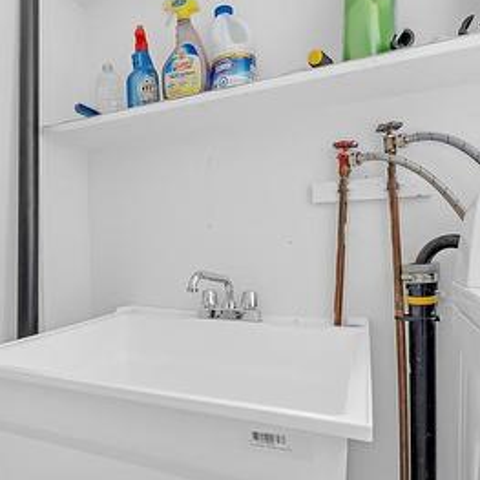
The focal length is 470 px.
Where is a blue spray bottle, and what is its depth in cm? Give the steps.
Position in the image: (143, 73)
Edges: (141, 26), (143, 104)
Size in pixels = √((143 - 141)² + (104 - 26)²) = 78 px
True size ≈ 22.6 cm
Depth = focal length × true size / size in pixels = 470 × 22.6 / 78 = 136.2 cm
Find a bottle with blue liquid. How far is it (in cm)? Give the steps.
Position in the image: (230, 52)
Edges: (227, 6), (234, 86)
Size in pixels = √((234 - 227)² + (86 - 6)²) = 80 px
True size ≈ 20.8 cm
Depth = focal length × true size / size in pixels = 470 × 20.8 / 80 = 122.2 cm
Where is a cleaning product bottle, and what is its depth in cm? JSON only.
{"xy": [185, 53], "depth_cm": 126.5}
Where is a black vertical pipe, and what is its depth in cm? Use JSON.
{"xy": [28, 163], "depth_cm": 131.0}
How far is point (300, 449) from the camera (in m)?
0.738
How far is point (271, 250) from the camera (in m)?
1.309
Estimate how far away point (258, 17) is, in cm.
133.9
